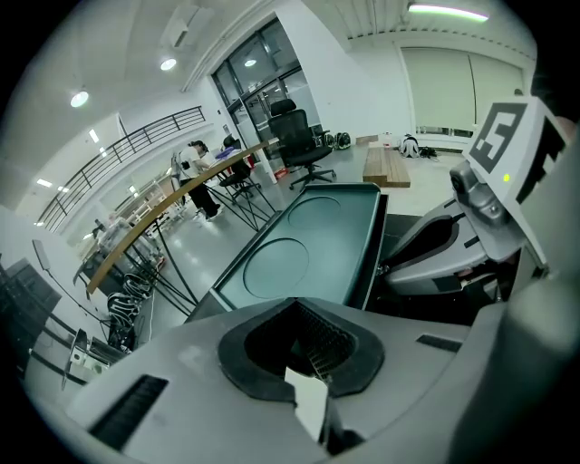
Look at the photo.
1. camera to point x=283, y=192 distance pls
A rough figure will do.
Its depth is about 2.1 m.
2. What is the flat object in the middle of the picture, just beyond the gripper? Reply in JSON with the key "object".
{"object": "tray"}
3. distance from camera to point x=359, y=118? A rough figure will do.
It's about 2.7 m away.
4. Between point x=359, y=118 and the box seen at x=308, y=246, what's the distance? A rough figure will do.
About 4.2 m.
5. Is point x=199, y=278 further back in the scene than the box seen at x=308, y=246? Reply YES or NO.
YES.
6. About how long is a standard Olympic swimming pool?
50 metres
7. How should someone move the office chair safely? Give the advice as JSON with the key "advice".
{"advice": "Hold the backrest and roll it slowly on its base, keeping clear of nearby furniture."}
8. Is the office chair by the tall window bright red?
No, it's black.
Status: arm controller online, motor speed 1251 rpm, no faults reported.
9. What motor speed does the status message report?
The reported motor speed is 1251 rpm.
